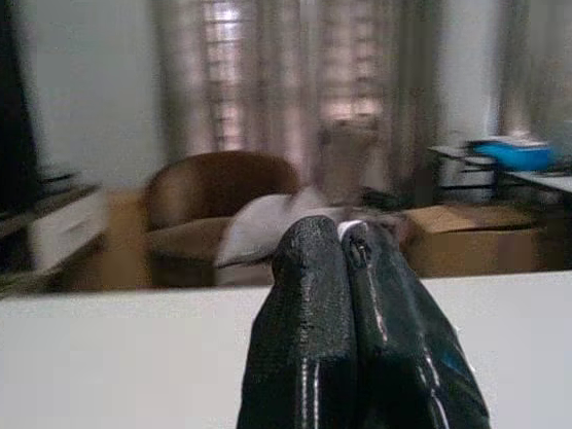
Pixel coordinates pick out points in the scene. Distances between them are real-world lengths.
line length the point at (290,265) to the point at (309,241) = 8 mm
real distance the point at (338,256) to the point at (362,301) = 11 mm
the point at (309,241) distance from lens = 78 mm
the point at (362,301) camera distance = 69 mm
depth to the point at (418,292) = 67 mm
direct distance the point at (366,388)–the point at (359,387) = 1 mm
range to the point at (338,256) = 77 mm
